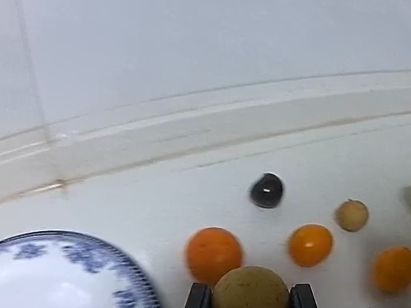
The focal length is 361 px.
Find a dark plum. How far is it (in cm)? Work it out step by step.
Position in the image: (267, 190)
Endpoints: (255, 205), (281, 179)
Span in pixels = √((281 − 255)² + (205 − 179)²) = 37 px
Actual span ≈ 3.1 cm
Distance = focal length × actual span ÷ span in pixels = 361 × 3.1 ÷ 37 = 30.2 cm
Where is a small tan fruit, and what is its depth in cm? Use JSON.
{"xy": [352, 215], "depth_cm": 28.3}
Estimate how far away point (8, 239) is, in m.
0.257
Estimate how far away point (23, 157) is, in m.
0.306
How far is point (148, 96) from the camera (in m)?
0.342
